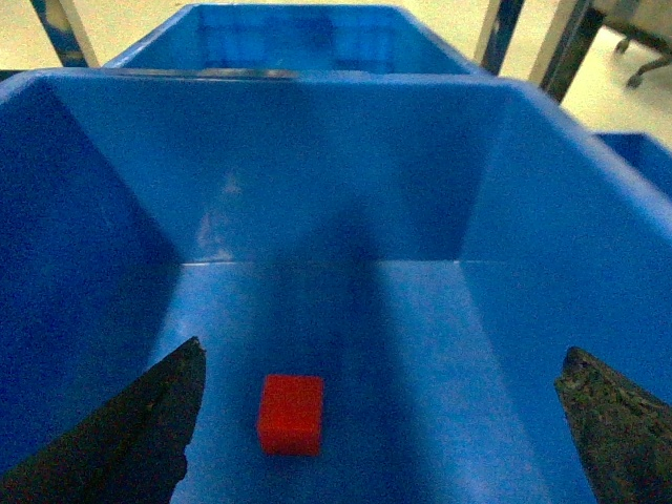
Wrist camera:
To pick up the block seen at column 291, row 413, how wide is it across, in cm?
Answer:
3.8 cm
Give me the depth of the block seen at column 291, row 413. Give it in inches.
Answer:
9.8 in
